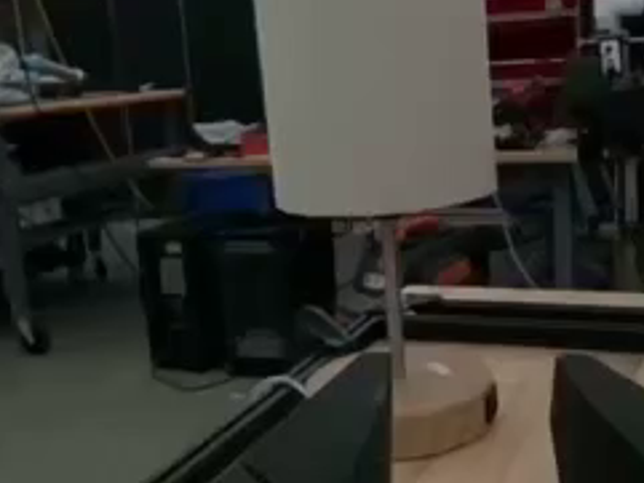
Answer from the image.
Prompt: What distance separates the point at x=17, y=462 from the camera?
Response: Approximately 249 cm

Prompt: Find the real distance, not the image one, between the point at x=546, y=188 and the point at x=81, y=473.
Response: Approximately 175 cm

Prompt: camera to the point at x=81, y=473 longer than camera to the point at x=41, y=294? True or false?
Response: False

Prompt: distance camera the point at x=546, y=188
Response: Approximately 299 cm

